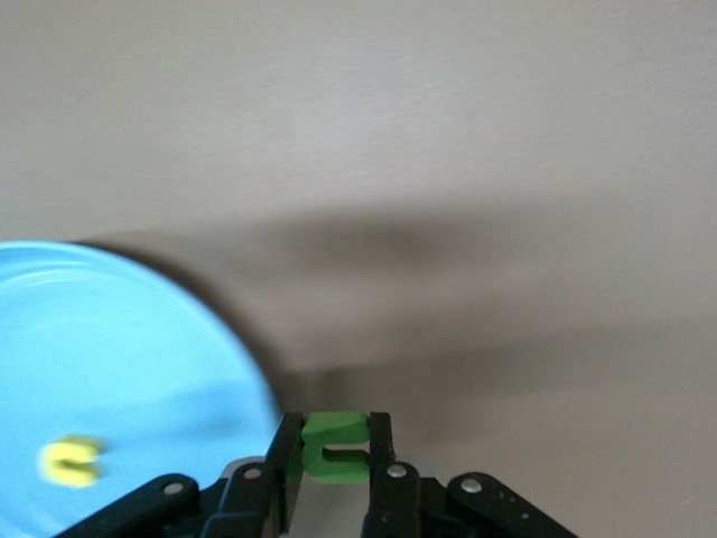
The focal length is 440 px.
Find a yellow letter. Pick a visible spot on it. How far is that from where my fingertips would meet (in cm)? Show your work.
Where the fingertips would meet: pixel (334, 438), depth ≈ 16.4 cm
Yellow letter: pixel (70, 463), depth ≈ 21.2 cm
Ahead = object depth - fingertip depth = 21.2 - 16.4 = 4.8 cm
Right of the fingertips ≈ -13.3 cm
Down from the fingertips ≈ 3.1 cm
Total distance = sqrt(ahead^2 + right^2 + down^2) = sqrt(4.8^2 + (-13.3)^2 + 3.1^2) = 14.5 cm
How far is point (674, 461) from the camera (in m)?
0.22
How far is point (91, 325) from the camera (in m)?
0.20
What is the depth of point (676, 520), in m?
0.23
